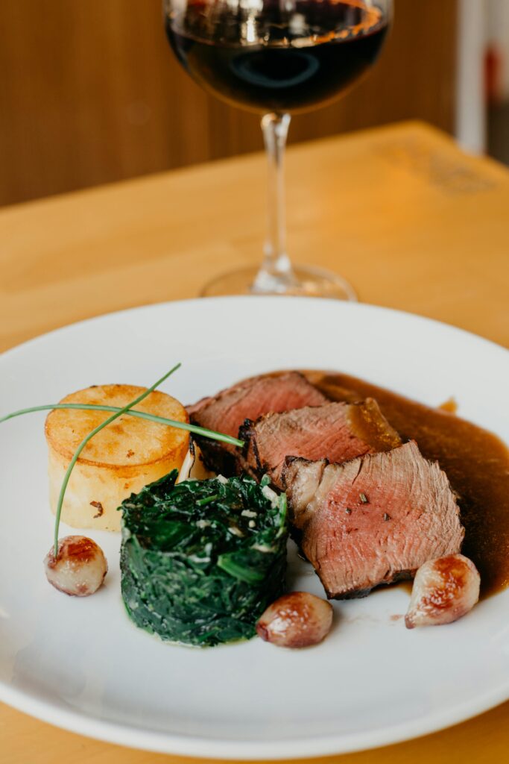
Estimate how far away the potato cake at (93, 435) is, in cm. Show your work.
Edges: (179, 364), (55, 554)
Actual size ≈ 7.1 cm
Size in the image = √((179 - 55)² + (554 - 364)²) = 227 px
Focal length ≈ 1450 px
Distance = focal length × actual size / size in the image = 1450 × 7.1 / 227 = 45.4 cm
